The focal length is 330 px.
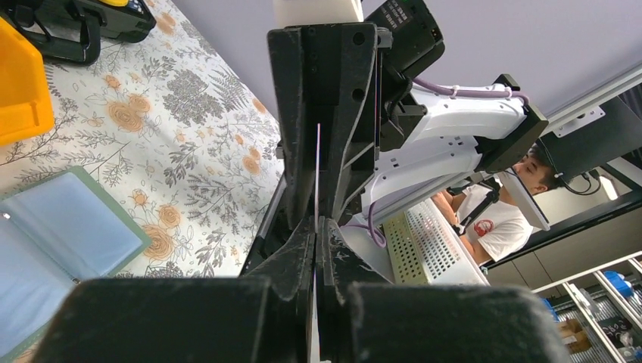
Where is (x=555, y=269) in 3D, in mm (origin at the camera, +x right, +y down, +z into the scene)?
(3019, 1098, 4175)

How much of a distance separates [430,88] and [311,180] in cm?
25.9

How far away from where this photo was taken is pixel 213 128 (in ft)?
1.81

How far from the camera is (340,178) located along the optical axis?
183 mm

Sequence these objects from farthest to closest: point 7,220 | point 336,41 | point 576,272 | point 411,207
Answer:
point 576,272 > point 411,207 > point 7,220 > point 336,41

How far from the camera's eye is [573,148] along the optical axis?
84.5 cm

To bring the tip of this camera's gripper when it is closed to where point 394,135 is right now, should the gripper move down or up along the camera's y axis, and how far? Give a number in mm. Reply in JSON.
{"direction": "up", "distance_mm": 70}

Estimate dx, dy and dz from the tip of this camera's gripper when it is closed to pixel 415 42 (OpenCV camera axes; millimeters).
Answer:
(78, -136, 117)

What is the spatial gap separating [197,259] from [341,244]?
32.2 cm

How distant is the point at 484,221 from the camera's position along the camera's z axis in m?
1.57

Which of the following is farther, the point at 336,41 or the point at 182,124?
the point at 182,124

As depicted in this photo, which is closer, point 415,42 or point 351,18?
point 351,18

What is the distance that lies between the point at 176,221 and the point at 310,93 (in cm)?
26.4

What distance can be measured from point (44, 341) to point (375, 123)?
0.21 m

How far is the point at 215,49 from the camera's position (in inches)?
28.69

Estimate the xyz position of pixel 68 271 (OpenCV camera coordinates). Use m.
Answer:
(-0.205, 0.069, 0.259)

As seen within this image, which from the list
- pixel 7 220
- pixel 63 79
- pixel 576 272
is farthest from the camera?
pixel 576 272

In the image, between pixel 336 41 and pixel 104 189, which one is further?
pixel 104 189

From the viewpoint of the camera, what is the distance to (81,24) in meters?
0.38

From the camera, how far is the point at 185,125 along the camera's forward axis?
493mm

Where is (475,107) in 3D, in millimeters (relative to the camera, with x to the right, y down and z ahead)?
(186, -94, 394)

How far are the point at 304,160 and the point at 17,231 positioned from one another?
23.5cm

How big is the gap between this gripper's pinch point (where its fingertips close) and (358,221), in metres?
0.72

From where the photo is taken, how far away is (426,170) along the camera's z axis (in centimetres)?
48.7

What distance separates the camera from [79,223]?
29.1cm

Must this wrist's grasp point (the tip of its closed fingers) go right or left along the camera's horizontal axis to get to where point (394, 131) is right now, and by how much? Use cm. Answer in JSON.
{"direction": "right", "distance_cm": 7.5}

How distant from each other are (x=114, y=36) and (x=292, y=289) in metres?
0.52
